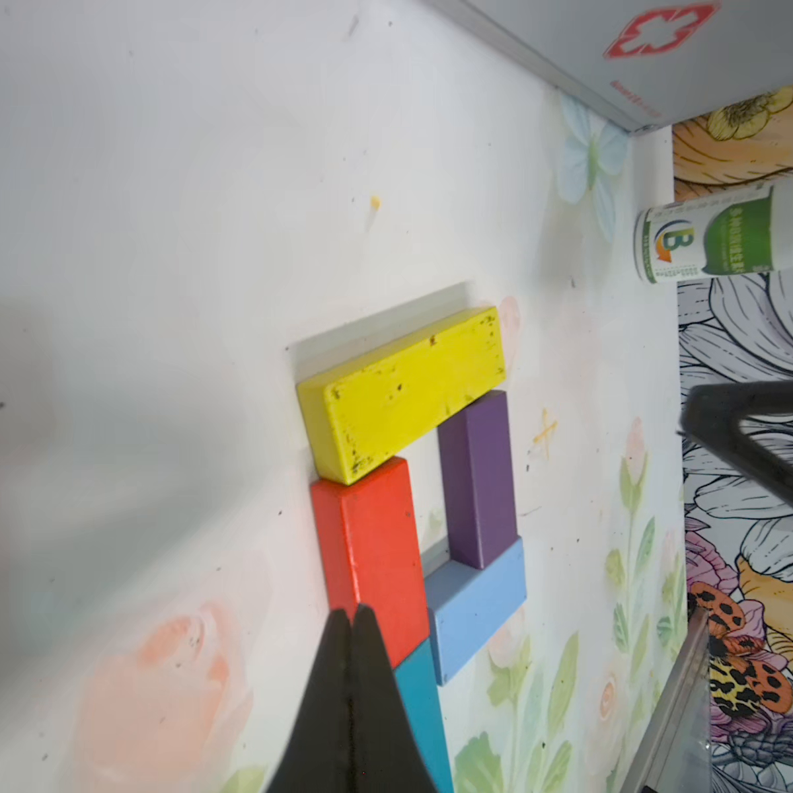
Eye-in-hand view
- Please, the length of the purple block located at 477,464? Give it in mm.
- About 61 mm.
- Which is nearer to the camera, would you say: the yellow block located at 380,400 or the purple block located at 477,464?
- The yellow block.
